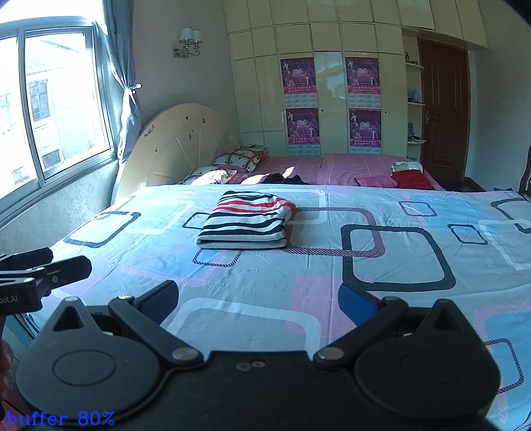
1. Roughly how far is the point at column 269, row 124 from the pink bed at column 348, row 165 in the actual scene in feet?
4.6 ft
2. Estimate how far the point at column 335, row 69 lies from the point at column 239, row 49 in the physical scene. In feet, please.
3.8 ft
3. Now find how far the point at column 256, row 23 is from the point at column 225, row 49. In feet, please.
1.7 ft
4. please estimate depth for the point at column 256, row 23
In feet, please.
7.2 ft
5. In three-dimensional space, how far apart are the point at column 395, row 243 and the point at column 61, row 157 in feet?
5.0 ft
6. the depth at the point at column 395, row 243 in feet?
1.7 ft
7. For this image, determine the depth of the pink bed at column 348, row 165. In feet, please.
6.1 ft
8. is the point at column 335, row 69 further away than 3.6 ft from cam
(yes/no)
yes
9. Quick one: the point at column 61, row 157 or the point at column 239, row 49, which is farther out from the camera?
the point at column 239, row 49
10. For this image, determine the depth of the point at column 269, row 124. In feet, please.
9.3 ft
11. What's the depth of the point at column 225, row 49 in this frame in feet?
7.8 ft
